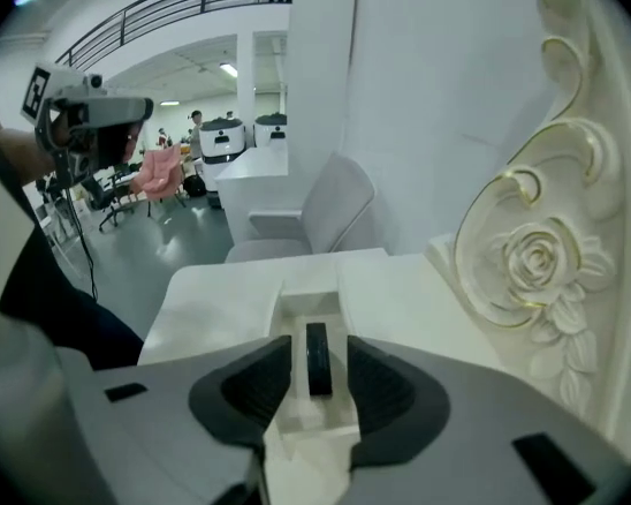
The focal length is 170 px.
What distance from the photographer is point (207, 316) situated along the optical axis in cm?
23.4

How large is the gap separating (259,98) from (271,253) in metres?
5.517

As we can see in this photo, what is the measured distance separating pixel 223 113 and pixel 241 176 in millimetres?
4621

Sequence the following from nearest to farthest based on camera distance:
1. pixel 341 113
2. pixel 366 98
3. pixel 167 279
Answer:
pixel 366 98 → pixel 341 113 → pixel 167 279

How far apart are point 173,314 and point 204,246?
5.485 ft

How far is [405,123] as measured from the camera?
0.301 m

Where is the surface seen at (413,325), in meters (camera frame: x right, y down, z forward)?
(0.098, 0.073, 0.152)

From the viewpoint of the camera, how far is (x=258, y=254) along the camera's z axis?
0.879 metres

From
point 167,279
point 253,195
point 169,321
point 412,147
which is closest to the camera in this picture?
point 169,321

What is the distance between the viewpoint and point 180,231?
1.800 m

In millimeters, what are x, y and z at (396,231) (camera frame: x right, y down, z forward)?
(197, -52, 397)

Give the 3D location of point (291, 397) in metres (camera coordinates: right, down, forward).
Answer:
(-0.026, 0.155, 0.154)

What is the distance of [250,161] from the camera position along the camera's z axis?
1006mm

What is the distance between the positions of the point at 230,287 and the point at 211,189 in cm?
229.9

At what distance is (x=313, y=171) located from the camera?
0.781m

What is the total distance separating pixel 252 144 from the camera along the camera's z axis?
6.595 feet

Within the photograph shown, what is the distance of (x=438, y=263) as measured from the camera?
0.628ft

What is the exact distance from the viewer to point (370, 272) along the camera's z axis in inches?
8.14

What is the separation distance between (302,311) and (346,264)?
83 mm

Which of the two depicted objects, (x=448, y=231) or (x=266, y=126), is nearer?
(x=448, y=231)

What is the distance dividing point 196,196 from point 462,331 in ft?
10.762

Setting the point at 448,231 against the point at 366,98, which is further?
the point at 366,98

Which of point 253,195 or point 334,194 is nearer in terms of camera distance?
point 334,194
